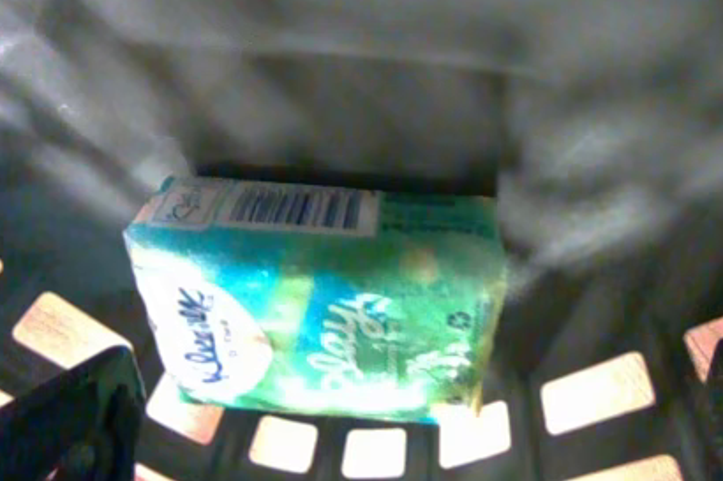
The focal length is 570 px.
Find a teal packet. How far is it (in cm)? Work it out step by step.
Position in the image: (323, 288)
Opposite edges: (138, 287), (500, 313)
Size in the image = √((500 − 138)² + (313 − 287)²) = 363 px
Actual size ≈ 7.5 cm
Depth = focal length × actual size ÷ size in the image = 570 × 7.5 ÷ 363 = 11.8 cm
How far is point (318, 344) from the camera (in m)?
0.12
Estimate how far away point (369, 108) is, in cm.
13.1
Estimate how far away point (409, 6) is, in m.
0.12
